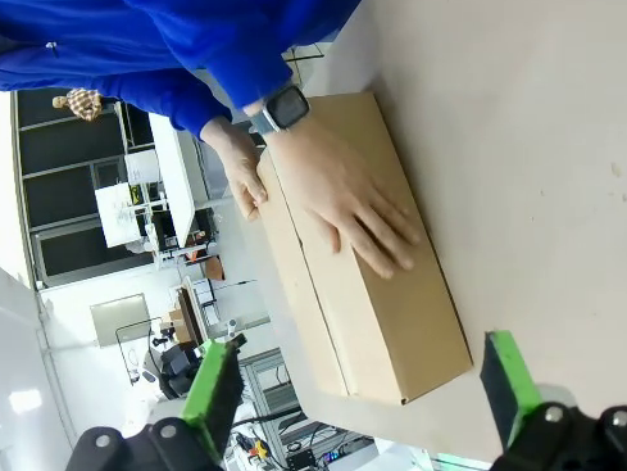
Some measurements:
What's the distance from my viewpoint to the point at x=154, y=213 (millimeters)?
5272 mm.

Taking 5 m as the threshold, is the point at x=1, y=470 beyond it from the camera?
No.

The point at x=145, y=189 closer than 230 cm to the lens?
No.

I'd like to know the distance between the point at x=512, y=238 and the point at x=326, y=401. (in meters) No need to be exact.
0.67 m.

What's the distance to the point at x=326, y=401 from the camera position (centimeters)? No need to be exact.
95 cm.

